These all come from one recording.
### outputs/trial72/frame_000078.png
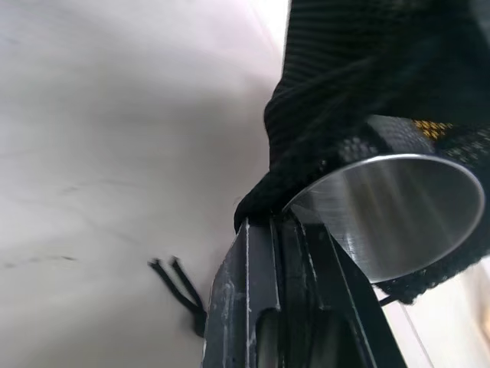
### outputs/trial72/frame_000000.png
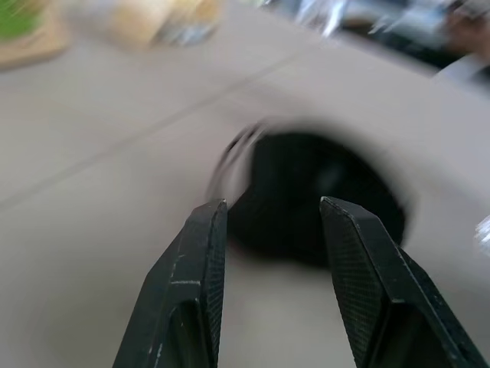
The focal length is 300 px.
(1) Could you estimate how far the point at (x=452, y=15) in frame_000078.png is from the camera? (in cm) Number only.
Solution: 6.1
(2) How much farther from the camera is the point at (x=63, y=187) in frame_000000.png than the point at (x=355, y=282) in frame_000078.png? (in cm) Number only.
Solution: 14.4
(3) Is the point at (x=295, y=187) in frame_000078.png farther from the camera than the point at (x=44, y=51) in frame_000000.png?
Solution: No.
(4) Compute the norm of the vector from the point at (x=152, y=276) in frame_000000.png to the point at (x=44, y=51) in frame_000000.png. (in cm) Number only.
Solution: 30.8
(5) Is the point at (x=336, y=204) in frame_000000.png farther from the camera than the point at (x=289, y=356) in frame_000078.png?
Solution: Yes.
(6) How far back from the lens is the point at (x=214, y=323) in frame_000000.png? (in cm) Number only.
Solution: 6.7
